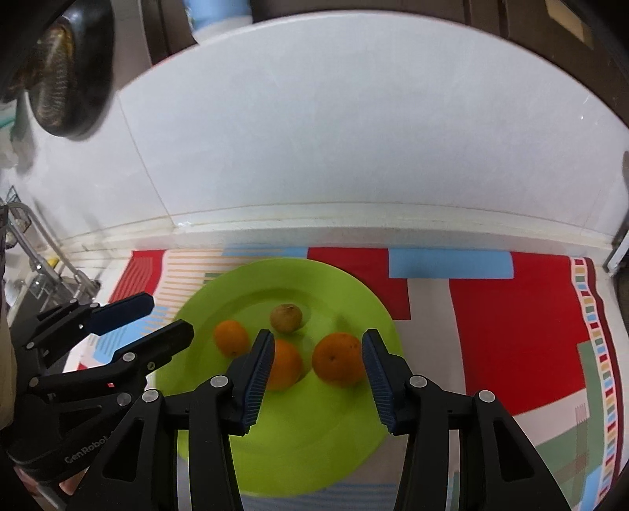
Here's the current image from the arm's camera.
How far does the camera sit from the green plate in centimetres? Answer in a sentence.
I'd estimate 15.0 cm.
Do you know how wide the small pale fruit at (x=287, y=316) is in centimetres? Tell me briefly.
About 2.8 cm across.
Depth of the small pale fruit at (x=287, y=316) from the viewer in centimetres? Answer in a sentence.
It's about 19.9 cm away.
